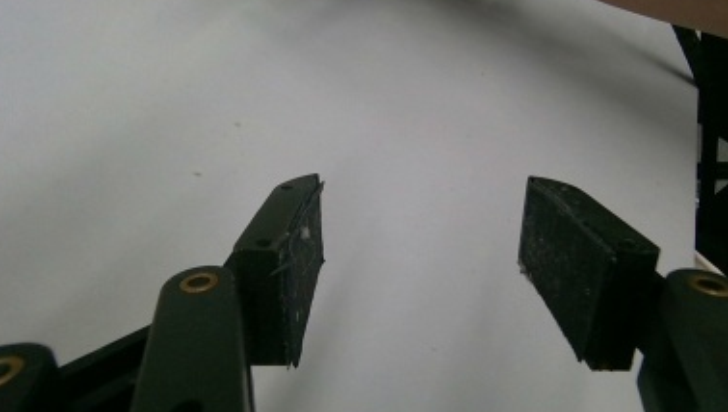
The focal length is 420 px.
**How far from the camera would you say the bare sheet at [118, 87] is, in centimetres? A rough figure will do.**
Approx. 18 centimetres.

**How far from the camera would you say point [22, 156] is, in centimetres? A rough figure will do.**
Approx. 16 centimetres.

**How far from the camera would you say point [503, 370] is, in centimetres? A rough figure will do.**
Approx. 16 centimetres.

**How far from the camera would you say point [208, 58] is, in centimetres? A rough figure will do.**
Approx. 20 centimetres.

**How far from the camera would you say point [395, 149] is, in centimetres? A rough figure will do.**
Approx. 20 centimetres.

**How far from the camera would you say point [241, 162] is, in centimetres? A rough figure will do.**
Approx. 18 centimetres.

